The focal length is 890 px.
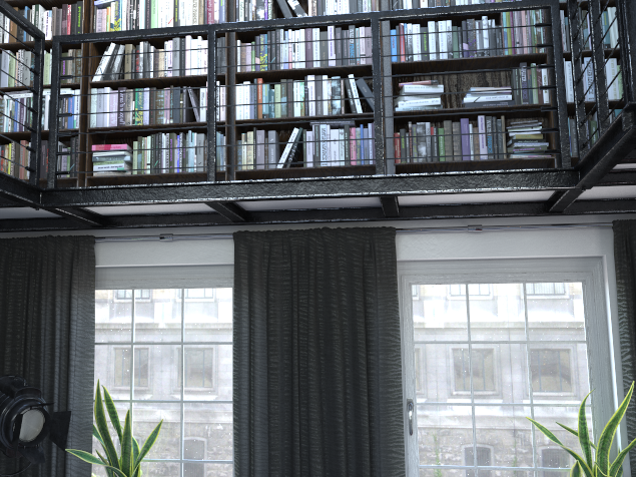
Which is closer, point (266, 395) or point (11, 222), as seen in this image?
point (266, 395)

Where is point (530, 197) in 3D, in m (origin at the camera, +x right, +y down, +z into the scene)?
(1.15, -0.22, 4.93)

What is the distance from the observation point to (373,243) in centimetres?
510

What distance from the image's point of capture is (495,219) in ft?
16.8

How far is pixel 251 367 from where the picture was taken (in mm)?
5067

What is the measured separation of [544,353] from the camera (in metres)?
5.16

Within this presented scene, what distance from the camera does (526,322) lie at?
5170 mm

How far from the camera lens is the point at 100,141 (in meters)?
5.38

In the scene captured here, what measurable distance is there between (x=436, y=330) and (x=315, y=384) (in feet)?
2.55

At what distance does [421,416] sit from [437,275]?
805 mm

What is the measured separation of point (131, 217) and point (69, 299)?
0.61 meters

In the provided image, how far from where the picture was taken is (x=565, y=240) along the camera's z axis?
507 cm

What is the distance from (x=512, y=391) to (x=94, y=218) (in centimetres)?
261

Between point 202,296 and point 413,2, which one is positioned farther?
point 202,296

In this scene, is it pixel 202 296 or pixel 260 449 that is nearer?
pixel 260 449

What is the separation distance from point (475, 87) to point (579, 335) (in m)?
1.50

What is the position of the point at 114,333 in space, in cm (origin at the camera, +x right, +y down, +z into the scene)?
(-126, 59, 546)

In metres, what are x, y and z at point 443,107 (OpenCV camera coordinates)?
(0.73, -0.76, 5.22)

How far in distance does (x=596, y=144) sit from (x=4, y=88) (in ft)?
11.4

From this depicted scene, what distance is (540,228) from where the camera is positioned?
198 inches

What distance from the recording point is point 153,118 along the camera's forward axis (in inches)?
203
